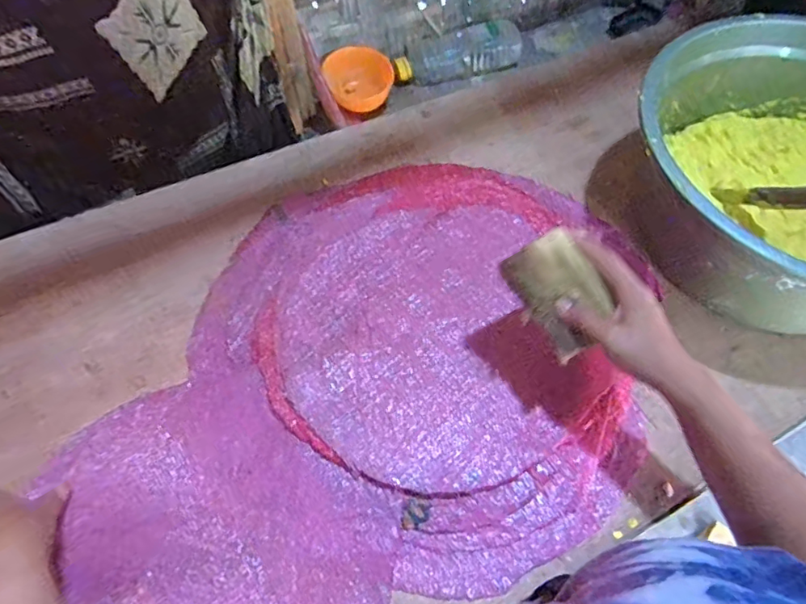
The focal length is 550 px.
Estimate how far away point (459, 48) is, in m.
0.917
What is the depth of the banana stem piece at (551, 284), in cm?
48.9
